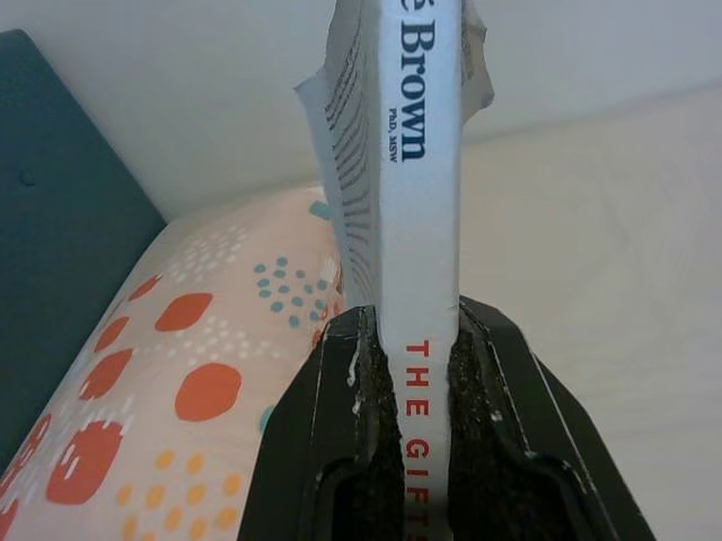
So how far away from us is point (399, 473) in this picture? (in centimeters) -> 7 centimeters
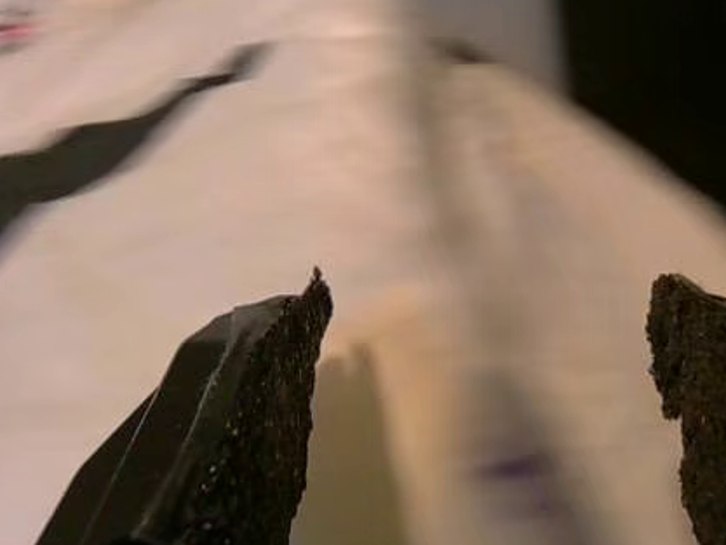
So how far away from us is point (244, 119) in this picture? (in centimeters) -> 22 centimeters
